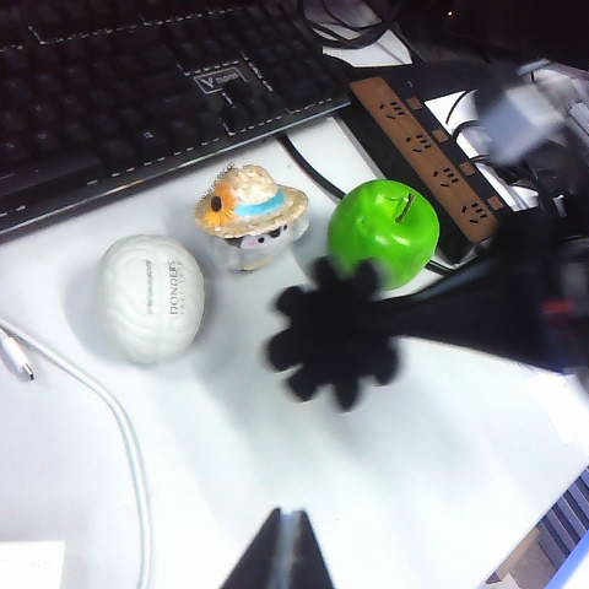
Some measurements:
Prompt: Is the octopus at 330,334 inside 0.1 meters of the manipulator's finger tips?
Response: no

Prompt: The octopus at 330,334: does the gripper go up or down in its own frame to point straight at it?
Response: down

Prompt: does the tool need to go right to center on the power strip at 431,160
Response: yes

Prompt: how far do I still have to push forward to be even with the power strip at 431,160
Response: 0.434 meters

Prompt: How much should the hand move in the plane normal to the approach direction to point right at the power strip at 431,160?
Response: right: 0.084 meters; down: 0.056 meters

